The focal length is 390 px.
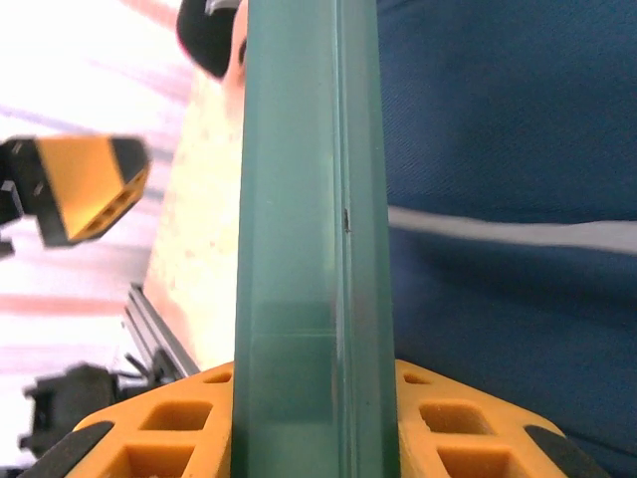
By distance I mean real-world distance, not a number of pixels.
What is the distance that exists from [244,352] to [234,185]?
16.67 inches

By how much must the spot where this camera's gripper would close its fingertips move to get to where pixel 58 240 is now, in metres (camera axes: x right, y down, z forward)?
(-0.132, -0.034, 0.098)

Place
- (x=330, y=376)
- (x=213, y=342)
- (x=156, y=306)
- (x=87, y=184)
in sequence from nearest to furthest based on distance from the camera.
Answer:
(x=330, y=376), (x=87, y=184), (x=213, y=342), (x=156, y=306)

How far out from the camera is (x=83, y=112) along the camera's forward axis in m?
0.59

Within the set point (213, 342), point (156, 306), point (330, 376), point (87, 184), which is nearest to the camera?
point (330, 376)

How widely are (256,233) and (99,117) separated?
67.1 centimetres

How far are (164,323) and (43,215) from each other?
1.407ft

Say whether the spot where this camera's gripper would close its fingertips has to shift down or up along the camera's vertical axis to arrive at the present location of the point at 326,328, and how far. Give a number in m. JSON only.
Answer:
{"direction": "up", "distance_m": 0.023}

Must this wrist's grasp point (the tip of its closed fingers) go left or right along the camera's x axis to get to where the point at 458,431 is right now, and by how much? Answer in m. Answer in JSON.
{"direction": "right", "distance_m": 0.025}

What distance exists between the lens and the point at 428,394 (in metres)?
0.07

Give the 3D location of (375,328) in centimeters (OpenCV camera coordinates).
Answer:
(0.8, 1.3, 5.6)

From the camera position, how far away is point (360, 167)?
0.06 metres

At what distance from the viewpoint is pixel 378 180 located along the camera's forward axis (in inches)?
2.39

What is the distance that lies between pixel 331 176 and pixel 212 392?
47 millimetres

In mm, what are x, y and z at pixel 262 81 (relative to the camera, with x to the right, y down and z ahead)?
(-10, -27, 67)

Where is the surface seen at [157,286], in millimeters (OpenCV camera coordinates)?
(-262, 78, 625)

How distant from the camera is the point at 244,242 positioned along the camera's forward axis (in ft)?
0.20

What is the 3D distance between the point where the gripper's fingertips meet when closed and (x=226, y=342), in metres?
0.35

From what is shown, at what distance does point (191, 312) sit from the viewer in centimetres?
50.5

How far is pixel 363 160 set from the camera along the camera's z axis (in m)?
0.06

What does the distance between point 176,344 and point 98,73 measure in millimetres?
427

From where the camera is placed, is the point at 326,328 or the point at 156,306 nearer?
the point at 326,328

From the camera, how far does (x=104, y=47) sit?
22.98 inches

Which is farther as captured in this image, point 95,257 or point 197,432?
point 95,257

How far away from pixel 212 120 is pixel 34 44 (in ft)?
0.89

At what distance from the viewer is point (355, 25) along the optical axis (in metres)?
0.07

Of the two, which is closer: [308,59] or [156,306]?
[308,59]
